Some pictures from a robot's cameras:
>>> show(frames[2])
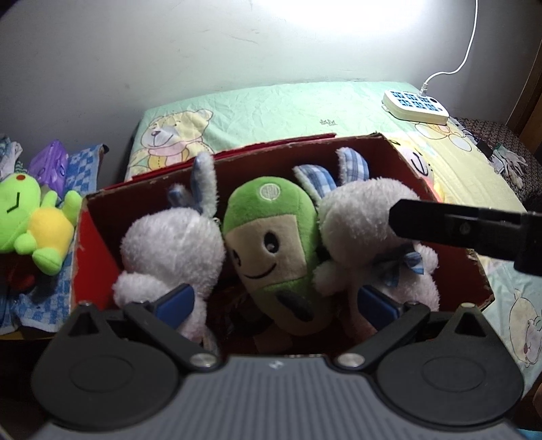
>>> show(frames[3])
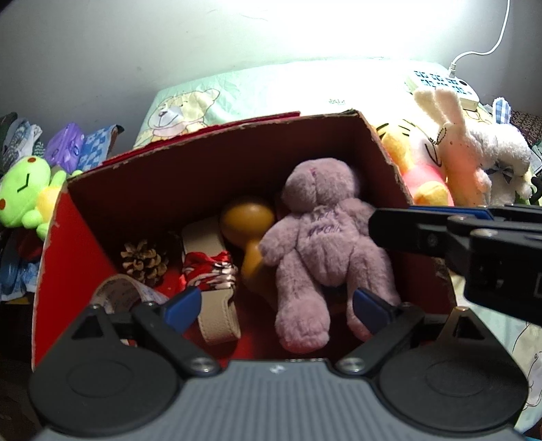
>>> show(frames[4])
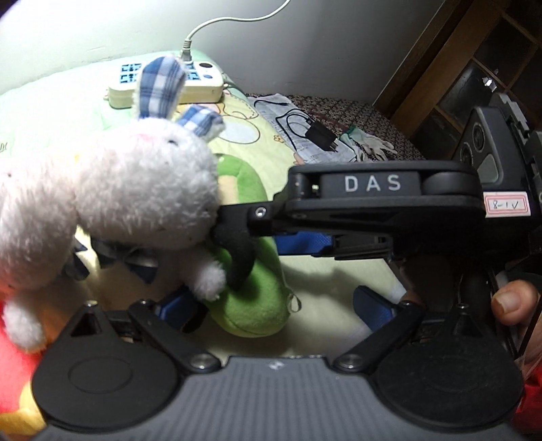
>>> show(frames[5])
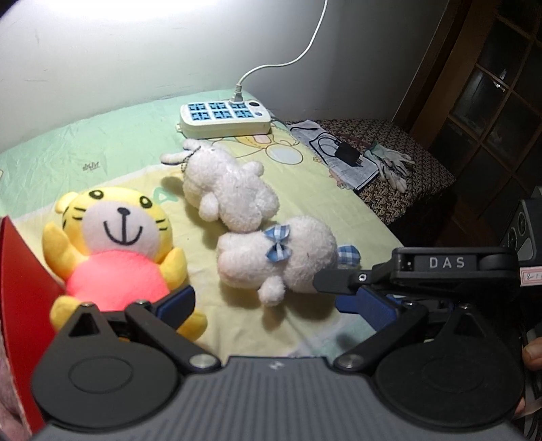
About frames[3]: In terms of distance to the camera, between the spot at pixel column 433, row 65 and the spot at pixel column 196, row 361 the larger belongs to the spot at pixel column 433, row 65.
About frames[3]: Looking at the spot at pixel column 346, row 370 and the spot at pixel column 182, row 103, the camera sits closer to the spot at pixel column 346, row 370.
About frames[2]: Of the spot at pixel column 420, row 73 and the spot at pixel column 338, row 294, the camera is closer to the spot at pixel column 338, row 294.
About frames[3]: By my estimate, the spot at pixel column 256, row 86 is 18.8 inches from the camera.
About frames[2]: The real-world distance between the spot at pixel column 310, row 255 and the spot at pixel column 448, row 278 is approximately 5.0 inches.
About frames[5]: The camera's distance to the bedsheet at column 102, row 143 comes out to 14.1 inches.
